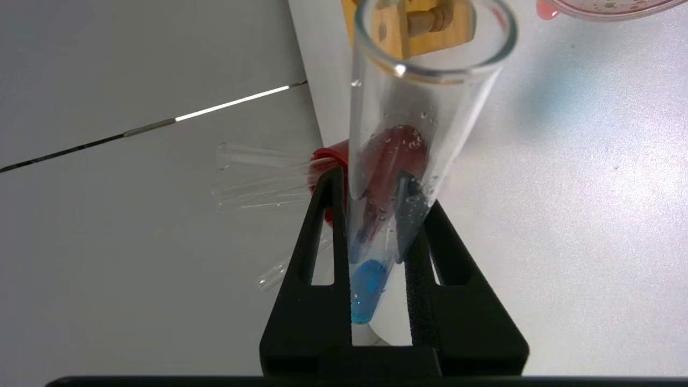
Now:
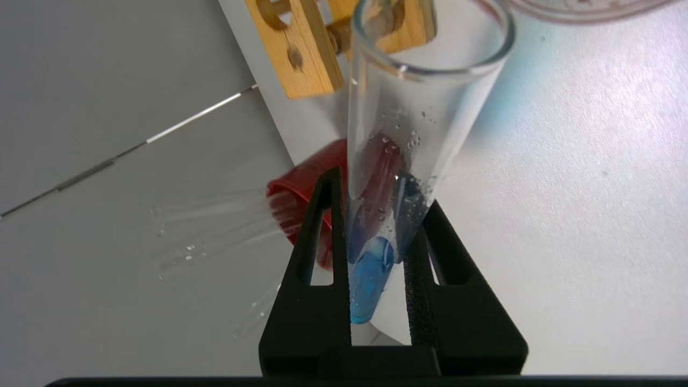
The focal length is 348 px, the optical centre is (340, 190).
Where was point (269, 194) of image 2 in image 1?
[313, 159]
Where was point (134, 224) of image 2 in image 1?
[181, 181]
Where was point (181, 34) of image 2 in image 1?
[250, 24]
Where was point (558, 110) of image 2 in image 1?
[579, 110]
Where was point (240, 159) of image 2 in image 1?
[280, 142]
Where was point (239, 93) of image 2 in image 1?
[288, 86]
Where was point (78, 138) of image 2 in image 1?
[151, 95]
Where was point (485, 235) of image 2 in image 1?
[500, 229]
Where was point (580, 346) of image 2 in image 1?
[579, 346]
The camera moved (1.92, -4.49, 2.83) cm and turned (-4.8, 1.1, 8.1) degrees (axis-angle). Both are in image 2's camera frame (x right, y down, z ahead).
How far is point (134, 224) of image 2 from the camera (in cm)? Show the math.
In image 1: (181, 181)
Lens distortion: small
Corrected for the turn = (181, 181) rotated by (4.8, -1.1, -8.1) degrees = (171, 175)
Disparity in y = 175 - 224 = -49 px
Pixels from centre = 175 - 190 = -15 px
Depth = (focal length * move down - pixels from centre * move ahead) / disparity = (348 * (-4.49) - (-15) * 2.83) / (-49) = (-1562.52 - (-42.45)) / (-49) = -1520.07 / (-49) = 31.0 cm
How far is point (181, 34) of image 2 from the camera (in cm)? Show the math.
In image 1: (250, 24)
Lens distortion: small
Corrected for the turn = (250, 24) rotated by (4.8, -1.1, -8.1) degrees = (213, 1)
Disparity in y = 1 - 34 = -33 px
Pixels from centre = 1 - 190 = -189 px
Depth = (focal length * move down - pixels from centre * move ahead) / disparity = (348 * (-4.49) - (-189) * 2.83) / (-33) = (-1562.52 - (-534.87)) / (-33) = -1027.65 / (-33) = 31.1 cm
